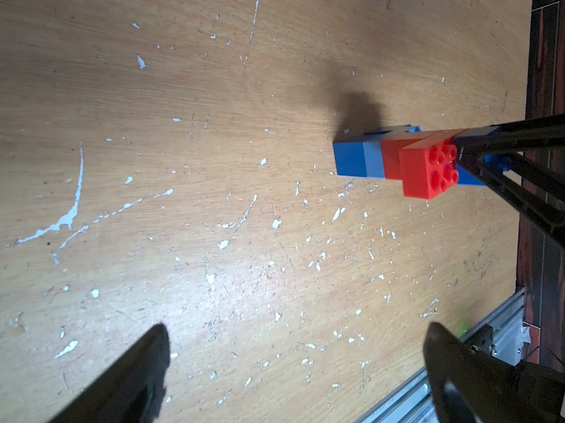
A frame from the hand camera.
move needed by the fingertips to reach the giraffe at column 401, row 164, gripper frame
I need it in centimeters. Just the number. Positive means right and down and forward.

[+8.1, -0.2, +12.5]

